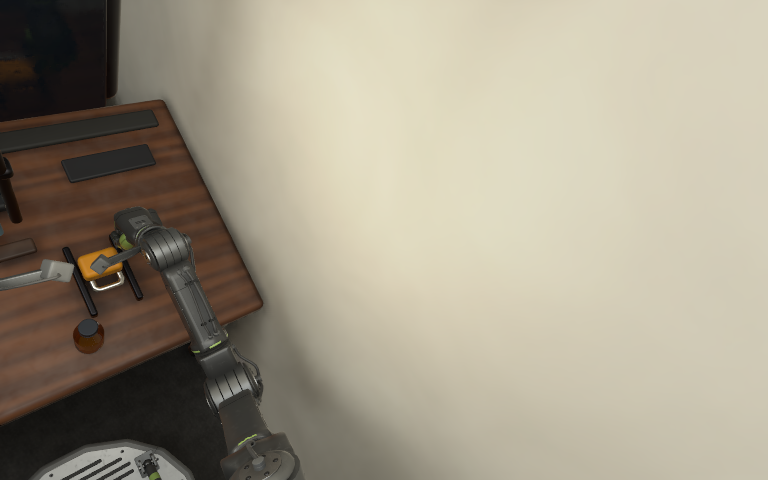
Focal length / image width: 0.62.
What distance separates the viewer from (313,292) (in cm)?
98.0

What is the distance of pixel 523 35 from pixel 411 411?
62.6cm

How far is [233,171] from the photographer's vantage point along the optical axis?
3.579 feet

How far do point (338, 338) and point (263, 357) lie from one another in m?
0.478

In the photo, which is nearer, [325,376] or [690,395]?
[690,395]

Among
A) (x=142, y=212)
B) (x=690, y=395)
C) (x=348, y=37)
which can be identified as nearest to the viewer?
(x=690, y=395)

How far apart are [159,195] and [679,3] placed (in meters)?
1.119

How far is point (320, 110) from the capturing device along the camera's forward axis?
0.756 metres

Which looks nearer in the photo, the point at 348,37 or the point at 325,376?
the point at 348,37

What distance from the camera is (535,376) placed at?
0.591 m

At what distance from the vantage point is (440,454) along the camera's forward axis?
2.666 feet

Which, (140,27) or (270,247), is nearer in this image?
(270,247)

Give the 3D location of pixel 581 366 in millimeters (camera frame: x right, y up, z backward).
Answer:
(218, -139, -534)

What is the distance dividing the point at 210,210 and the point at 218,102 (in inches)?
11.83

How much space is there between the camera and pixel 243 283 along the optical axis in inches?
46.87

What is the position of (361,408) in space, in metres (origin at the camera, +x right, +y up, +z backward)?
(-0.046, -0.342, -0.984)

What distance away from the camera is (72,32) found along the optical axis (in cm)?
75.6

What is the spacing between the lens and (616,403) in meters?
0.515

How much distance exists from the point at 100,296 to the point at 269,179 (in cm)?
45.2

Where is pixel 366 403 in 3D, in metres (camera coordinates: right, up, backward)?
(-0.035, -0.324, -0.960)

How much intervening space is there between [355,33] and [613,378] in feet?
1.700

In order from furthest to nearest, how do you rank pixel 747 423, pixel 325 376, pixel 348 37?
pixel 325 376 > pixel 348 37 > pixel 747 423

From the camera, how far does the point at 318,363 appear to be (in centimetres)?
107.5
